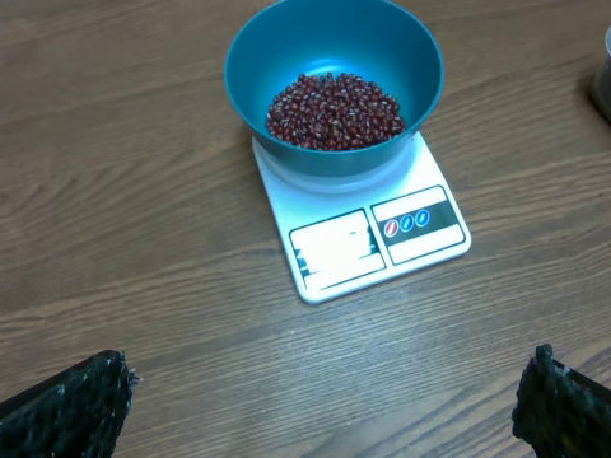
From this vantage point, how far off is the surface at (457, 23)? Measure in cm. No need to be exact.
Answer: roughly 47 cm
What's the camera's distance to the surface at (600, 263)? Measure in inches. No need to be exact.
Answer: roughly 13 in
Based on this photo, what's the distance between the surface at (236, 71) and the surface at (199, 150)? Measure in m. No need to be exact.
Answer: roughly 0.11 m
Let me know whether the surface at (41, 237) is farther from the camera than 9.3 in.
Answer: yes
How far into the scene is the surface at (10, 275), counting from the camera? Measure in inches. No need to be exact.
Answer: roughly 14 in
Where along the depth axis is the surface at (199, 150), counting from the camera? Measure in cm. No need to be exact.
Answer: roughly 41 cm
